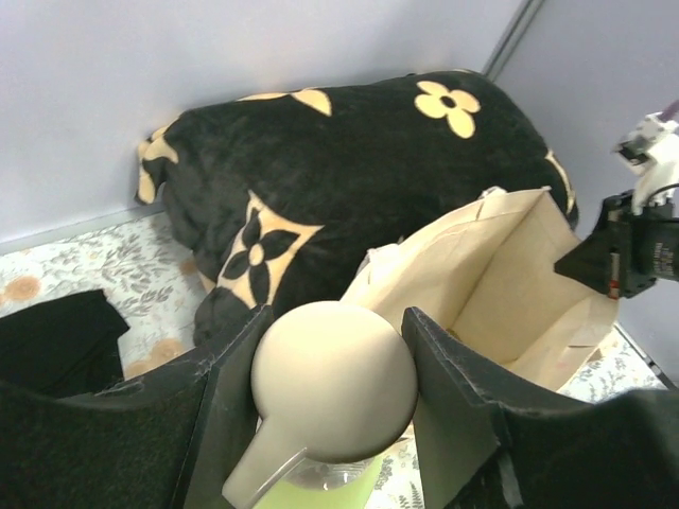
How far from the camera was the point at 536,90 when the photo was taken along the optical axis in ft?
2.71

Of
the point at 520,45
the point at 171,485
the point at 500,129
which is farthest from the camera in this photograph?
the point at 520,45

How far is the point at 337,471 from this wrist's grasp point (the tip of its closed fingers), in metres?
0.06

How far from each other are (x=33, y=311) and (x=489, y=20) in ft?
2.90

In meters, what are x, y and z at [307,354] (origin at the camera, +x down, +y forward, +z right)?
(0.026, 0.114, -0.010)

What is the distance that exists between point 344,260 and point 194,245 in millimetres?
212

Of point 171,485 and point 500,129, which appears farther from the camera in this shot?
point 500,129

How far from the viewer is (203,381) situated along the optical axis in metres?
0.09

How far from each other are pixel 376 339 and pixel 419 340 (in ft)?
0.04

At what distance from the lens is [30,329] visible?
516 mm

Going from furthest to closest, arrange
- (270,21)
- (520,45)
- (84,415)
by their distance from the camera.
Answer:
1. (520,45)
2. (270,21)
3. (84,415)

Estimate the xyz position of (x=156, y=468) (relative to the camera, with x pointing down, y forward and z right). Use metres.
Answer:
(0.035, 0.070, -0.032)

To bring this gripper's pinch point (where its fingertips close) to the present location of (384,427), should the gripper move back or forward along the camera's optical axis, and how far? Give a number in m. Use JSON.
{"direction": "back", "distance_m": 0.043}

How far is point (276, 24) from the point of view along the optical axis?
0.55 meters

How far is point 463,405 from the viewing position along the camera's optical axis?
0.08m

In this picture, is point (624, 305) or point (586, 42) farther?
point (624, 305)

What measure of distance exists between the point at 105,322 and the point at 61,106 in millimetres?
272

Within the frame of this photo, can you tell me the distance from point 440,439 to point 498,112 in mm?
615

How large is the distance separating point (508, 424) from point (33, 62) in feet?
1.85

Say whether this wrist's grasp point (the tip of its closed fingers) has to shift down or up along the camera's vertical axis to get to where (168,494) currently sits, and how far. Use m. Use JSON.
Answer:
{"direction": "down", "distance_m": 0.024}

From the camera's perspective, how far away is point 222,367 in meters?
0.09

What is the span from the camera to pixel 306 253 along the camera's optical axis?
0.48m

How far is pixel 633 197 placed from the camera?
37.5 centimetres

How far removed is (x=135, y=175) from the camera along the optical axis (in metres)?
0.61

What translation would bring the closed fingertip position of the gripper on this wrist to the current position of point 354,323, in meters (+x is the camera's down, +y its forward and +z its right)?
(0.000, -0.028, 0.007)

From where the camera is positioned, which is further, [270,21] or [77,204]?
[77,204]

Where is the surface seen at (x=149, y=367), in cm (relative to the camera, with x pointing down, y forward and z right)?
(2.3, 8.7, -4.1)
